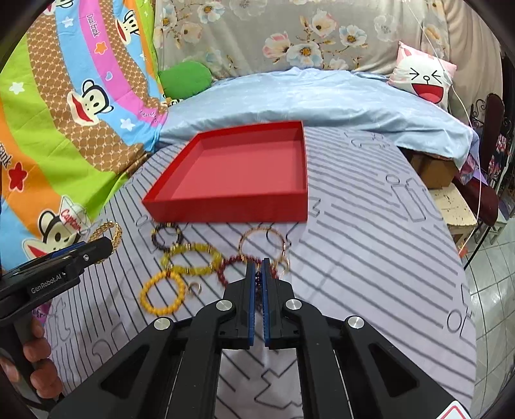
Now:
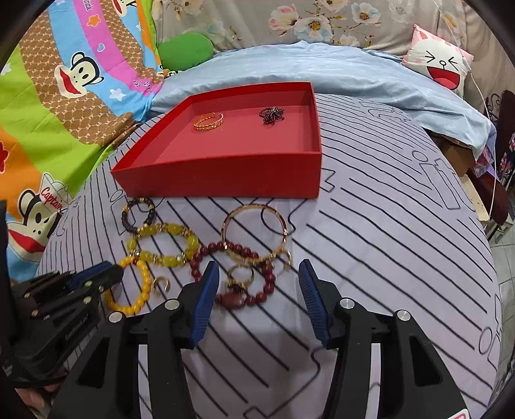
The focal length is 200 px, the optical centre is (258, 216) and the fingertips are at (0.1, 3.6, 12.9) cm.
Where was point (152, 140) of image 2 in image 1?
[171, 174]
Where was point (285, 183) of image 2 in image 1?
[282, 212]
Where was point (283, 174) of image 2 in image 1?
[280, 206]
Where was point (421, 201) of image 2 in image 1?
[389, 217]
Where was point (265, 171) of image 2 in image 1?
[268, 205]
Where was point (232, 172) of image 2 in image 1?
[244, 205]
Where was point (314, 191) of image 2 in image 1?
[304, 217]
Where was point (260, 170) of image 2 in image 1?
[264, 204]
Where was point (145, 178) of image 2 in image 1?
[172, 208]
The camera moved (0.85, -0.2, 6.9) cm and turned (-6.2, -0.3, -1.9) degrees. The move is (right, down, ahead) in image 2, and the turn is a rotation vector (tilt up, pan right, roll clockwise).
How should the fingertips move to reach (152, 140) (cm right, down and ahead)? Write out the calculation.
In image 1: (171, 174)
Lens distortion: too large to triangulate
Depth ≈ 26.2 cm
Right of the camera ≈ -16.5 cm
Down from the camera ≈ -11.9 cm
From the fingertips = (right, down, depth) − fingertips = (-16.5, -11.9, 26.2) − (0.1, 3.6, 12.9) = (-16.6, -15.5, 13.3) cm
Would the fingertips close on that exact spot? no
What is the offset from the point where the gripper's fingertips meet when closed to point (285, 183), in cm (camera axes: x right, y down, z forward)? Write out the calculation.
In image 1: (282, 212)
Lens distortion: small
Without the rotation = (282, 212) rotated by (6.2, 0.3, 1.9) degrees = (284, 191)
Parallax in y = 191 − 183 = 8 px, too small to triangulate
Depth ≈ 16.9 cm
Right of the camera = (x − centre x) × depth / focal length = (285 − 258) × 16.9 / 200 = 2.3 cm
Down from the camera = (y − centre y) × depth / focal length = (183 − 216) × 16.9 / 200 = -2.8 cm
From the fingertips = (right, down, depth) − fingertips = (2.3, -2.8, 16.9) − (0.1, 3.6, 12.9) = (2.2, -6.4, 4.0) cm
Would the fingertips close on that exact spot? no
